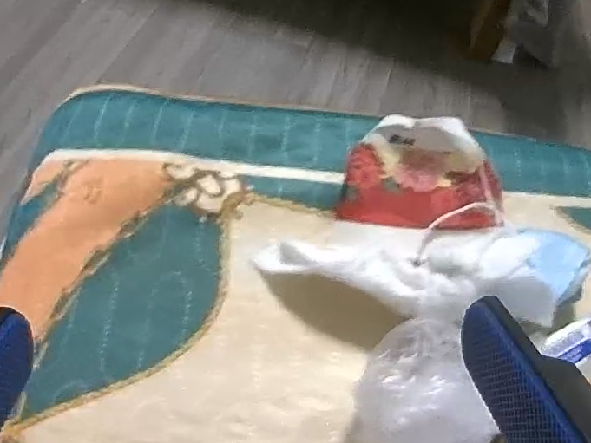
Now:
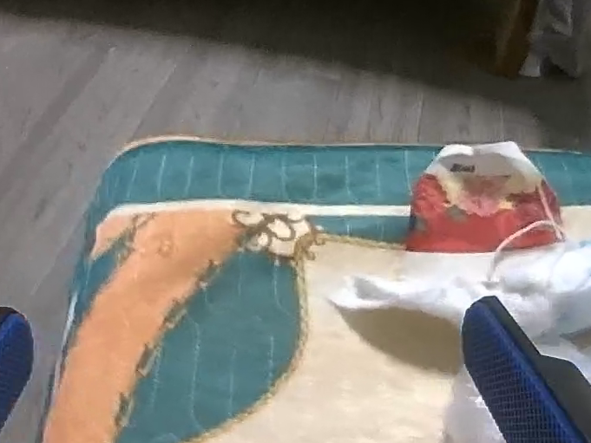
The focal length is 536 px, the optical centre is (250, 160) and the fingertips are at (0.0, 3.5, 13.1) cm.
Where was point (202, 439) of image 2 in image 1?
[110, 389]
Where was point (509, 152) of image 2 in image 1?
[452, 128]
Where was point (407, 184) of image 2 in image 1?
[345, 151]
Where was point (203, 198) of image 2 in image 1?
[137, 148]
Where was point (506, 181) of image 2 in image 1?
[446, 158]
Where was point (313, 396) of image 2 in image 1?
[224, 357]
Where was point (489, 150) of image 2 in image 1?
[430, 124]
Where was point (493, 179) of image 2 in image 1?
[433, 154]
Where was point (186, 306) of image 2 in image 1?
[107, 254]
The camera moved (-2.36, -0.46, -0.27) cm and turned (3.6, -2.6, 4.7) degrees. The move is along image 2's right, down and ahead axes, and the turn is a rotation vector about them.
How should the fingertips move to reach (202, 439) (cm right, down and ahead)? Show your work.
Match in image 1: (110, 389)
Lens distortion: too large to triangulate
Depth ≈ 22.8 cm
Right of the camera ≈ -2.2 cm
Down from the camera ≈ 13.2 cm
Offset = (right, down, depth) − fingertips = (-2.2, 13.2, 22.8) − (0.0, 3.5, 13.1) = (-2.2, 9.7, 9.7) cm
Between the fingers? no
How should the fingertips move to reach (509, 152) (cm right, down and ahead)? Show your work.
Match in image 1: (452, 128)
Lens distortion: too large to triangulate
Depth ≈ 26.6 cm
Right of the camera ≈ 14.1 cm
Down from the camera ≈ -0.4 cm
Offset = (right, down, depth) − fingertips = (14.1, -0.4, 26.6) − (0.0, 3.5, 13.1) = (14.1, -3.9, 13.5) cm
Between the fingers? no
